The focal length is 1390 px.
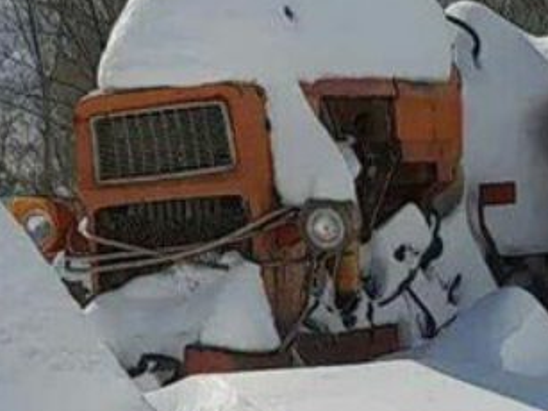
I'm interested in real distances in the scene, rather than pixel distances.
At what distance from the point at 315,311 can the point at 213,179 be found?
0.68 metres

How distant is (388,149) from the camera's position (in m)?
5.94

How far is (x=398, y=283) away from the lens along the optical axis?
19.5ft

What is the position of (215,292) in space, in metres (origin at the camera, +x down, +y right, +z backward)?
(0.33, -0.23, -5.36)

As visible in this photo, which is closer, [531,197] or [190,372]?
[190,372]

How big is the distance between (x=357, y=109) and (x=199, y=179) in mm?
865

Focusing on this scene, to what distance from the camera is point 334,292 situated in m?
5.60

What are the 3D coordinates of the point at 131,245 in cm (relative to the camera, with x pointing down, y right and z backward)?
(16, -58, -568)

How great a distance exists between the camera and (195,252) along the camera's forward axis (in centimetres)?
540

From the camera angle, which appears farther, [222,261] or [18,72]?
[18,72]

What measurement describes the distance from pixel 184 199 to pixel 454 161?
1349mm

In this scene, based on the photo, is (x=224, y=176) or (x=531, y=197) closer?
(x=224, y=176)

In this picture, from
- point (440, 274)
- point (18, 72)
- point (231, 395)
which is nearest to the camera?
point (231, 395)

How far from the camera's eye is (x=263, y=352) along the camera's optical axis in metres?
5.24

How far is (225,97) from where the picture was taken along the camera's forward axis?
5.35m

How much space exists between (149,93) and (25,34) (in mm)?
14918

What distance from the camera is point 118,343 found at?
5.44m

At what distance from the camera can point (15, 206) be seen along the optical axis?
20.3ft

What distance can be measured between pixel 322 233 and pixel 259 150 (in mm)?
400

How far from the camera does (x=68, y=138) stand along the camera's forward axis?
61.8ft

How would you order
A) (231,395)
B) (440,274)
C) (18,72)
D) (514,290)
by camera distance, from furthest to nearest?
(18,72), (440,274), (514,290), (231,395)

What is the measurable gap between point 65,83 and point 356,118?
12.9 meters

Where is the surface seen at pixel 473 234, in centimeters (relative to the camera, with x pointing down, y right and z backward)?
(14, 92, -635)
